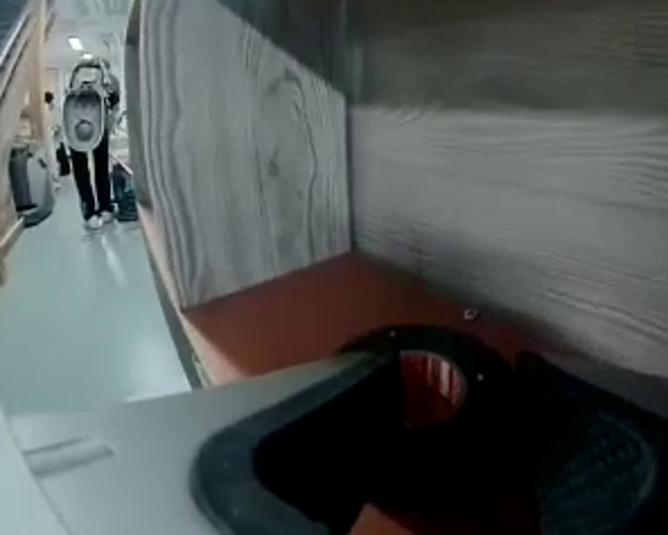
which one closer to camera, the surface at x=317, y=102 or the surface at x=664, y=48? the surface at x=664, y=48
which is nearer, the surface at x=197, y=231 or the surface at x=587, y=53 the surface at x=587, y=53
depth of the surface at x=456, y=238 around 7.5 in
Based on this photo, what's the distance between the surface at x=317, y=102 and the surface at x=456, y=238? around 5.2 in
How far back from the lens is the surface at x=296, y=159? around 9.0 in
